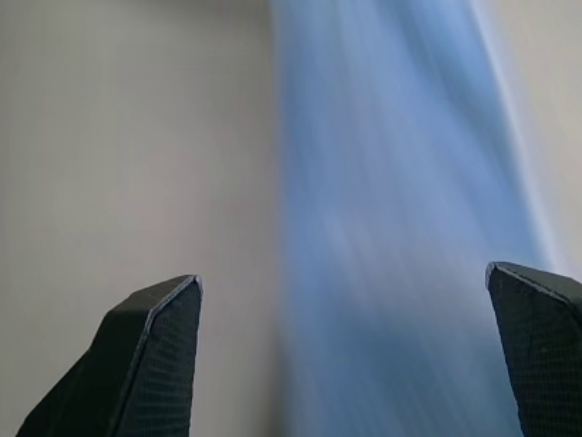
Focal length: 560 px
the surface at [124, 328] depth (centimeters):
7.3
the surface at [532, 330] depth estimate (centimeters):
8.5
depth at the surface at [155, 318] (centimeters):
7.6
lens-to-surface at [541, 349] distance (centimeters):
8.1
